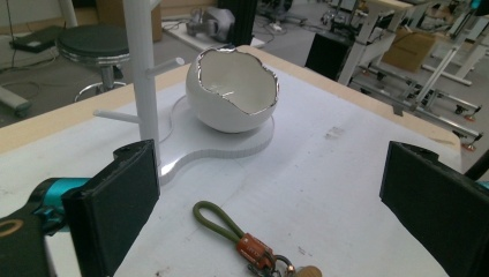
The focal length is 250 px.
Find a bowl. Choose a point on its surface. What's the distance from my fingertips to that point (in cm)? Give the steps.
Where the fingertips would meet: at (265, 155), depth ≈ 11.4 cm
Bowl: at (231, 84), depth ≈ 40.4 cm
Forward = object depth − fingertip depth = 40.4 − 11.4 = 29.0 cm
Right of the fingertips ≈ -3.1 cm
Down from the fingertips ≈ -9.4 cm
Total distance = √(forward² + right² + down²) = √(29.0² + (-3.1)² + (-9.4)²) = 30.6 cm
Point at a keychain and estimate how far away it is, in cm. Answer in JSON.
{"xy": [251, 248], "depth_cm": 24.7}
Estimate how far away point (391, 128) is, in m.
0.496
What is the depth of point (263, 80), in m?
0.390
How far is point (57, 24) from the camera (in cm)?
197.5
